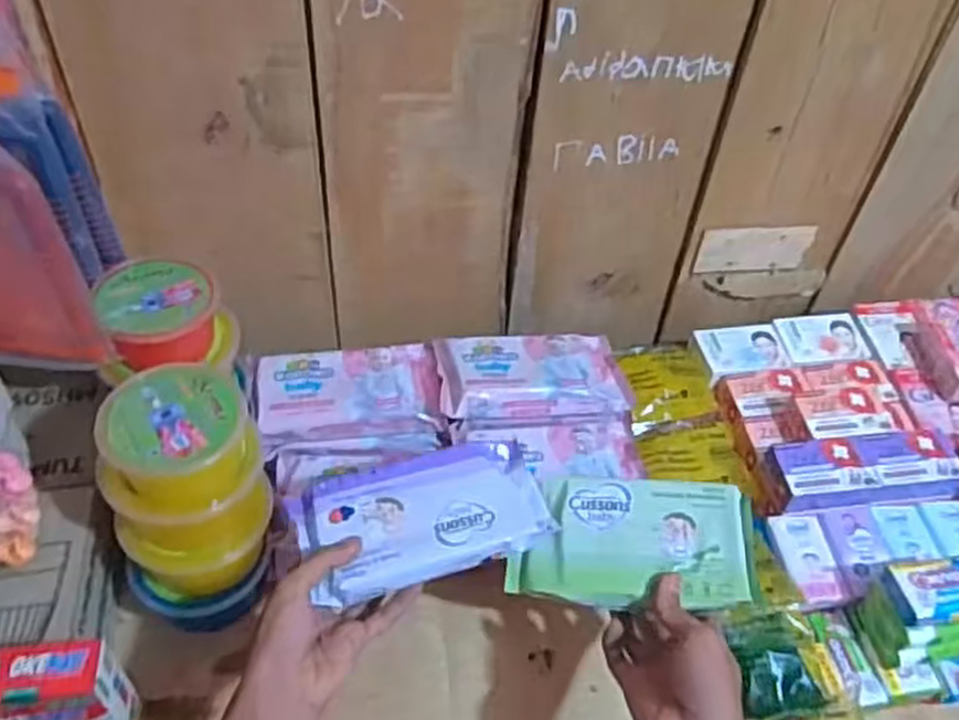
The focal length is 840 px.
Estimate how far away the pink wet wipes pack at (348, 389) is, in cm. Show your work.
Opposite edges: (255, 403), (439, 387)
True size ≈ 17.2 cm
Size in the image = √((439 − 255)² + (403 − 387)²) = 185 px
Distance from the camera = focal length × true size / size in the image = 840 × 17.2 / 185 = 78.1 cm
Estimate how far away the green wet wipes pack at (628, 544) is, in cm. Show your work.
Opposite edges: (505, 561), (751, 566)
True size ≈ 18.8 cm
Size in the image = √((751 − 505)² + (566 − 561)²) = 246 px
Distance from the camera = focal length × true size / size in the image = 840 × 18.8 / 246 = 64.2 cm
